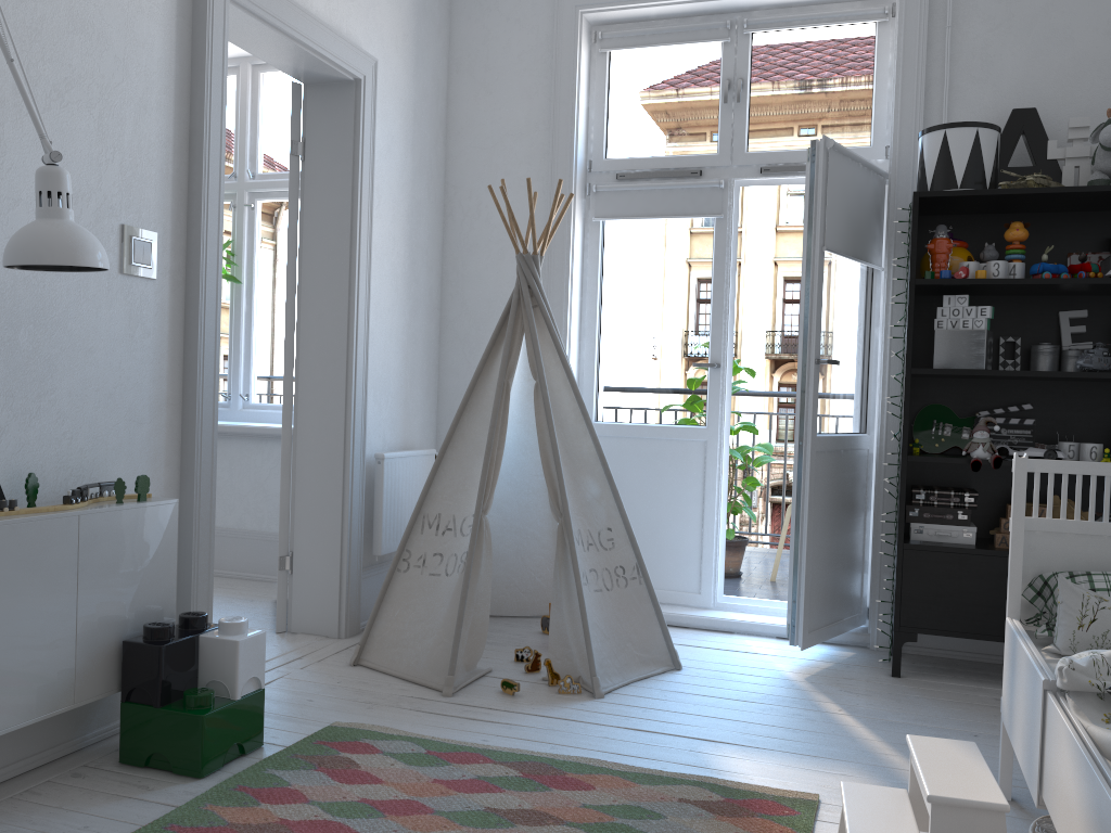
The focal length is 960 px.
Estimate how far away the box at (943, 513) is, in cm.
345.8
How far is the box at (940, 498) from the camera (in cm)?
345.1
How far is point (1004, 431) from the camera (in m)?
3.430
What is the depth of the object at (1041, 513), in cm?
338.5
